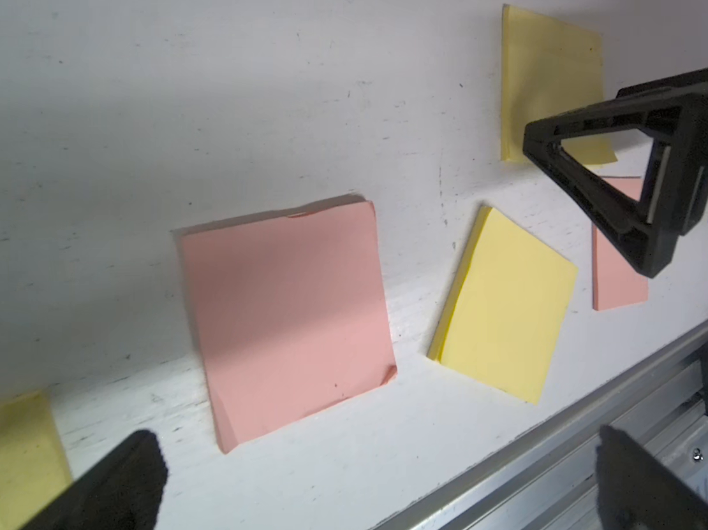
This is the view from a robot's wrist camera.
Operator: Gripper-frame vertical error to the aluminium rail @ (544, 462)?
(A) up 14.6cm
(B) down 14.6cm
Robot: B
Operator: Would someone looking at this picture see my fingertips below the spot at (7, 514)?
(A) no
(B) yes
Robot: A
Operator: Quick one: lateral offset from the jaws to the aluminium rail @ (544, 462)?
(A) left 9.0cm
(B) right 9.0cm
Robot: B
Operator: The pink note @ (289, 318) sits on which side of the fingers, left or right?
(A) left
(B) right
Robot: A
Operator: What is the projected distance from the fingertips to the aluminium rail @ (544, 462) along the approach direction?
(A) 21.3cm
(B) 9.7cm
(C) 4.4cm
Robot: B
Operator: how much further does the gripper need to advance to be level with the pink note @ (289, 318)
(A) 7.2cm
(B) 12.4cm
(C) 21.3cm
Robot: A
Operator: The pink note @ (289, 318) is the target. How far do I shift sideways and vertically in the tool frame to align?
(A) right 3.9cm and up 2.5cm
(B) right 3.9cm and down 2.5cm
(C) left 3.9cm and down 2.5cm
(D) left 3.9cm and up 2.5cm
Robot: C
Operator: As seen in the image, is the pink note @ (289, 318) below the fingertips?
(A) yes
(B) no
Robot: B
